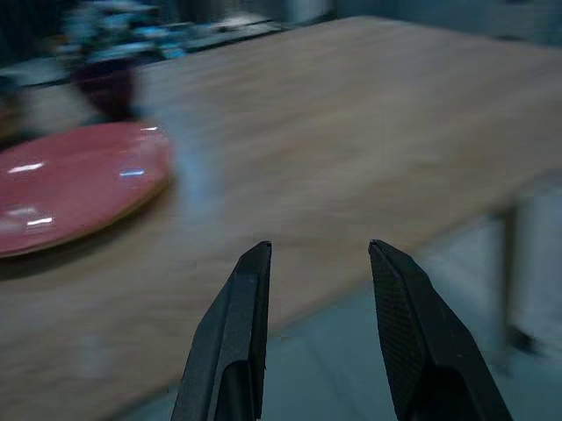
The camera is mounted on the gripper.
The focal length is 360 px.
The spot at column 422, row 226 is at a depth of 9.8 in.
Between the spot at column 90, row 406 and the spot at column 209, row 275, the lens is nearest to the spot at column 90, row 406.
The distance from the camera to the spot at column 39, row 396 is 6.9 in.
